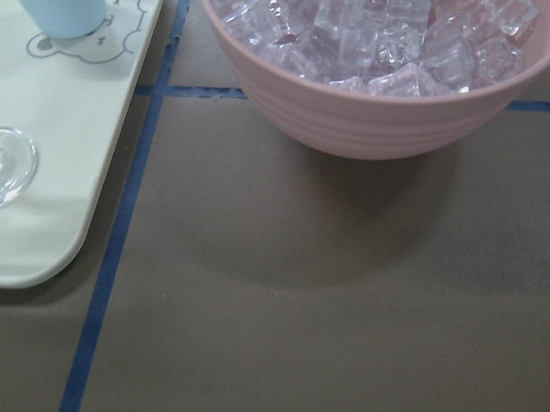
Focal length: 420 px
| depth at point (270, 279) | 0.242 metres |
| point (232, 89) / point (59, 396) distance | 0.224 metres |
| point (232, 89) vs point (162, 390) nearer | point (162, 390) |
